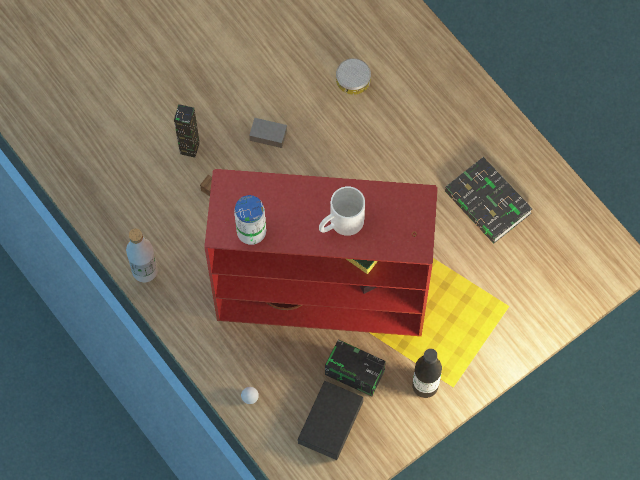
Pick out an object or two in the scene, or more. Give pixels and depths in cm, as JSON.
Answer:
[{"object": "block", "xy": [268, 132], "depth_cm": 448.4}, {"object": "bottle", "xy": [427, 374], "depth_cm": 413.3}]

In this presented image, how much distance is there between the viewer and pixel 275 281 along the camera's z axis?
13.792 ft

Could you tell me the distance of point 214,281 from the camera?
162.34 inches

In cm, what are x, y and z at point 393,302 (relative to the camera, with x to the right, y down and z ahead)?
(16.4, 13.9, 418.5)

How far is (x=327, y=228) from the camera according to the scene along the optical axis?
387.5 centimetres

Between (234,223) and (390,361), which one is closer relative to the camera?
(234,223)

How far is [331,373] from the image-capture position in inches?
167.86

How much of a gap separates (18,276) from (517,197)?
5.283 ft

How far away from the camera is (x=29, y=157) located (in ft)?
14.75

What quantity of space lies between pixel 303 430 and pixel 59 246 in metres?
0.68

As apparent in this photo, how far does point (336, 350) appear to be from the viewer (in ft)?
13.90

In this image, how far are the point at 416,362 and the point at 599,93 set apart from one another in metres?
1.65

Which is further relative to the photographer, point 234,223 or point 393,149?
point 393,149

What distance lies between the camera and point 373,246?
389.2cm

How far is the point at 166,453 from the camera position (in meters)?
4.95

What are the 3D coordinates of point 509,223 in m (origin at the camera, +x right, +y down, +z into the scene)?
(0.444, -0.039, 4.399)

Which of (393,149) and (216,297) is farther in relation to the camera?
(393,149)

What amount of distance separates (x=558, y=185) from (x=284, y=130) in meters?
0.67
